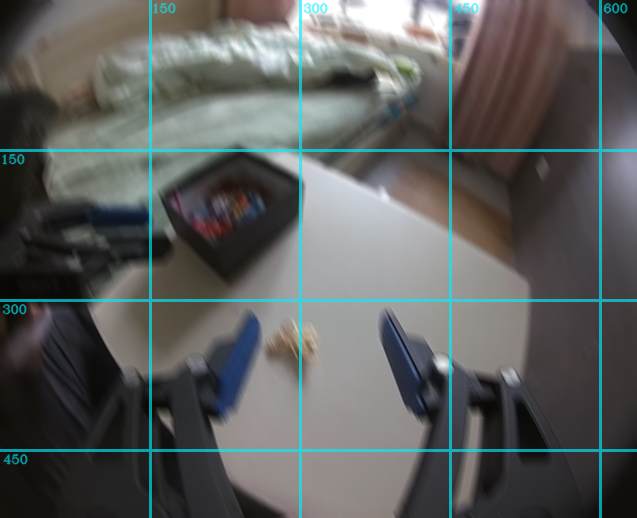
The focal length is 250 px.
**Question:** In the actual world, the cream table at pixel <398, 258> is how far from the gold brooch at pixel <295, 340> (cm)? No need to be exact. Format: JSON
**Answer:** {"value_cm": 15}

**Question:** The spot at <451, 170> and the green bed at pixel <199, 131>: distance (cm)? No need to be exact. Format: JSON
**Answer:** {"value_cm": 136}

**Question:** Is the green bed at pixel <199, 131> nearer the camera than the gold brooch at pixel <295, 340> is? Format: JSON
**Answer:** {"value": false}

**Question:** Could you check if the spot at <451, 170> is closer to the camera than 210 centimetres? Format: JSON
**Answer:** {"value": true}

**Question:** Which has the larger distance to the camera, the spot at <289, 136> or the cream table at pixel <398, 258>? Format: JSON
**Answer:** {"value": "spot at <289, 136>"}

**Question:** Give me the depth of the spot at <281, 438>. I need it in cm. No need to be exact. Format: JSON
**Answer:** {"value_cm": 15}

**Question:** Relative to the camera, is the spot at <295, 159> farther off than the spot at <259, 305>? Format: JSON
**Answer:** {"value": true}

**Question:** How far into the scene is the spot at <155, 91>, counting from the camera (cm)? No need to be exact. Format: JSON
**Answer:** {"value_cm": 56}

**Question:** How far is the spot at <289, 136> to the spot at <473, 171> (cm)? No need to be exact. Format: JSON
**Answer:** {"value_cm": 143}

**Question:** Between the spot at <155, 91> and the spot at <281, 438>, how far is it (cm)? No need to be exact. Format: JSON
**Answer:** {"value_cm": 98}

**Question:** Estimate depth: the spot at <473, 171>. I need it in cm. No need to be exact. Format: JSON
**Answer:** {"value_cm": 130}

